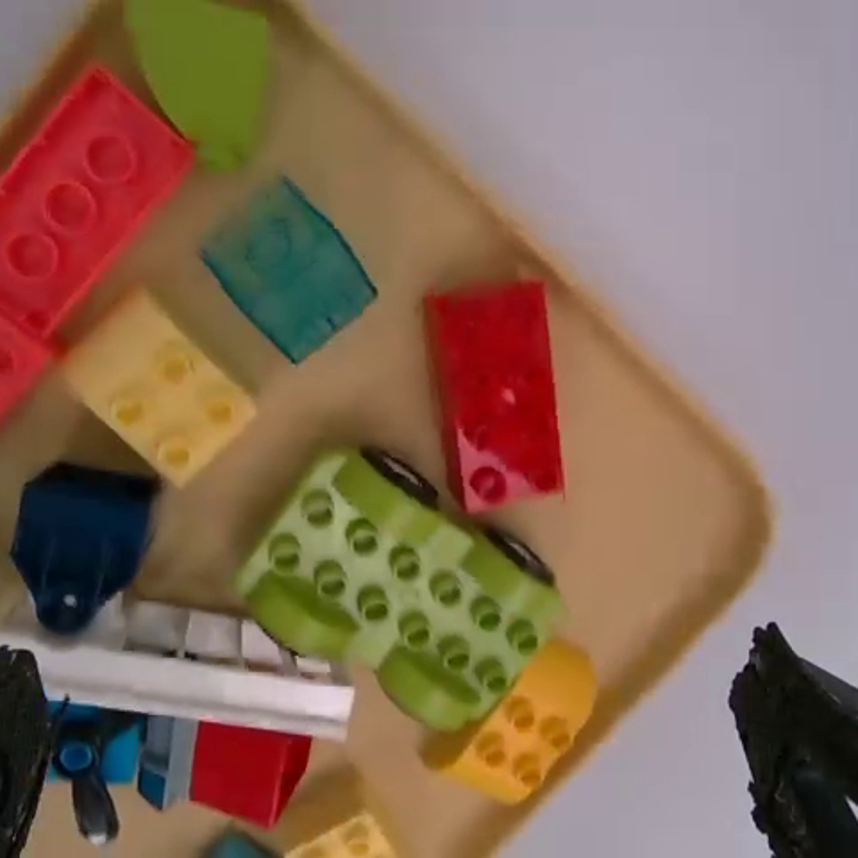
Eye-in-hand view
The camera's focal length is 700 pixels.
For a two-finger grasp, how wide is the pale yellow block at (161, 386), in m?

About 0.03 m

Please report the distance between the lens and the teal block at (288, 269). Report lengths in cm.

About 19 cm

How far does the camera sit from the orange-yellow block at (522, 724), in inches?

About 9 in

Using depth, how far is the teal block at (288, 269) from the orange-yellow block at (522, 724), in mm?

About 166 mm

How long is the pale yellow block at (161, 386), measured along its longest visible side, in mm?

About 45 mm

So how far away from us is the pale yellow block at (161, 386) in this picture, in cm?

About 19 cm

